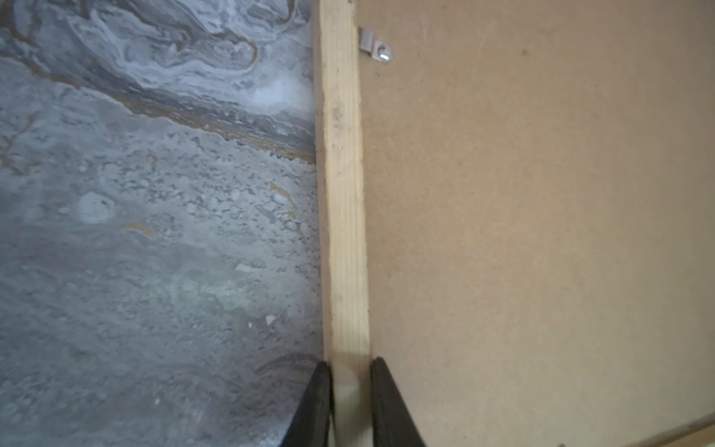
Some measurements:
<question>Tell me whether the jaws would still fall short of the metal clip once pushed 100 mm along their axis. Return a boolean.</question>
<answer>False</answer>
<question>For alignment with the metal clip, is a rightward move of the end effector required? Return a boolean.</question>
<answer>True</answer>
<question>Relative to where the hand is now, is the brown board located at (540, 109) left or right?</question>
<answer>Right</answer>
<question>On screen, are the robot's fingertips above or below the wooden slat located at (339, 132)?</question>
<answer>Below</answer>
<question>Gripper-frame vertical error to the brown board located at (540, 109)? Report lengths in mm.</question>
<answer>Up 82 mm</answer>
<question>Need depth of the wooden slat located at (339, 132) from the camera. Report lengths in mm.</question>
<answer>85 mm</answer>
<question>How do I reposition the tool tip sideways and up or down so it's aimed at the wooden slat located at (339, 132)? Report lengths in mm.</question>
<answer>Left 3 mm, up 77 mm</answer>
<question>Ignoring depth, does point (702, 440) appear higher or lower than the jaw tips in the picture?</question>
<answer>Lower</answer>
